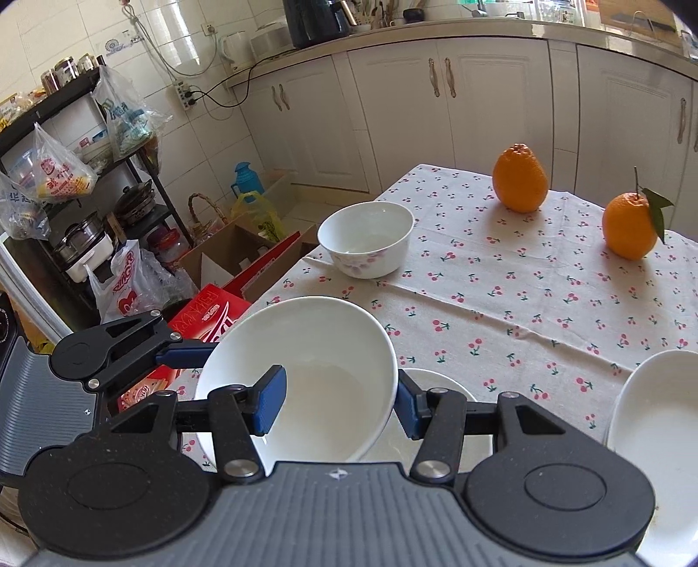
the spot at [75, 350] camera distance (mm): 149
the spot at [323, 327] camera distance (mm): 172
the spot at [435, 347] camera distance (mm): 286
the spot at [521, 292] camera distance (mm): 300
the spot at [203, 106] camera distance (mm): 1420
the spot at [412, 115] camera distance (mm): 1047
